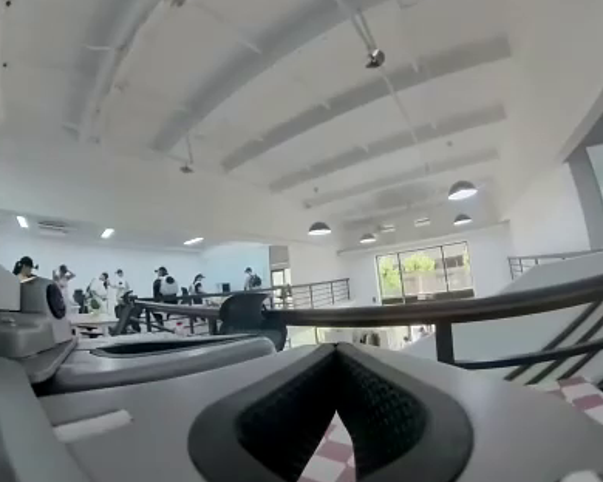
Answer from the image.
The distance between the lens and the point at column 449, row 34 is 1.7 m.
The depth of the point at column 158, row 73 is 2.2 m.
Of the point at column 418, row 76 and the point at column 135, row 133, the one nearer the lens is the point at column 418, row 76.
